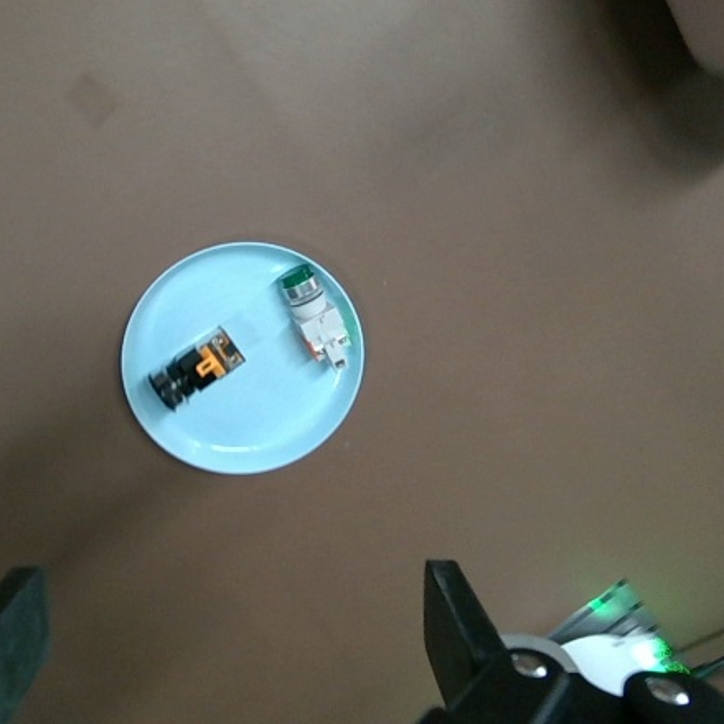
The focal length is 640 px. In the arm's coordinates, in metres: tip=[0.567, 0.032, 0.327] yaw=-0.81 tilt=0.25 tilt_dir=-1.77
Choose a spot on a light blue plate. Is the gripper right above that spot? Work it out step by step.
Light blue plate: at (266, 414)
Spot straight below the gripper: (202, 292)
Error right in the image ~ 0.045 m
Error up in the image ~ -0.104 m
Image right, in the arm's axes = (cos(yaw), sin(yaw)) = (cos(-0.81), sin(-0.81)) = (0.689, -0.724)
Image up, in the arm's axes = (-sin(yaw), cos(yaw)) = (0.724, 0.689)
Move = error right * image right + error up * image up = 0.045 * (0.689, -0.724) + (-0.104) * (0.724, 0.689) = (-0.044, -0.104) m
Goal = tip + move = (0.567, 0.032) + (-0.044, -0.104) = (0.523, -0.072) m
Distance to move = sqrt((-0.044)**2 + (-0.104)**2) = 0.113 m
Lined up (within 0.02 m)? 0.113 >= 0.02, so no
